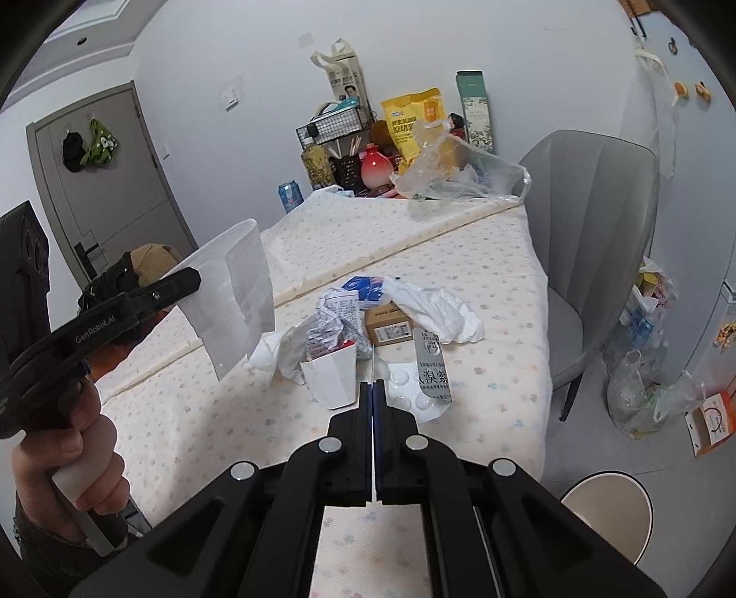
the spot at x=192, y=525-to-spot at x=543, y=299 depth gap: 238 mm
measured distance the spot at x=422, y=342 to the spot at x=543, y=299: 229 mm
the spot at x=422, y=342 distance from lens: 140 mm
the spot at x=220, y=414 rearward offset from the spot at x=249, y=234: 60 mm
